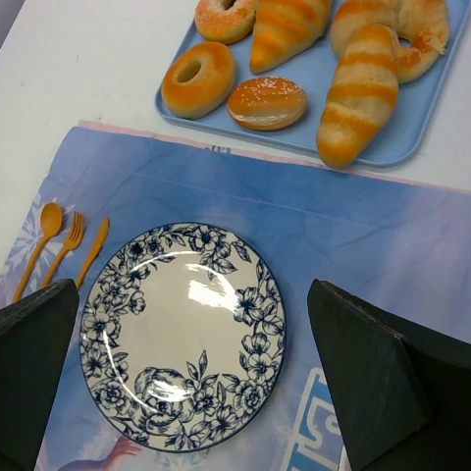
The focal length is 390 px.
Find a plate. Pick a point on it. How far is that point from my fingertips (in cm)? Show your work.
Where the fingertips would meet: at (190, 288), depth ~ 14.9 cm
Plate: at (184, 335), depth ~ 38.3 cm
Ahead = object depth - fingertip depth = 38.3 - 14.9 = 23.4 cm
Right of the fingertips ~ -0.5 cm
Down from the fingertips ~ 7.9 cm
Distance = sqrt(ahead**2 + right**2 + down**2) = sqrt(23.4**2 + (-0.5)**2 + 7.9**2) = 24.7 cm
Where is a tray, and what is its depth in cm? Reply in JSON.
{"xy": [296, 140], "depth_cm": 41.0}
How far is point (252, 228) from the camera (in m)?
0.395
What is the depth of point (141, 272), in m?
0.423
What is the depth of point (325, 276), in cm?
35.5
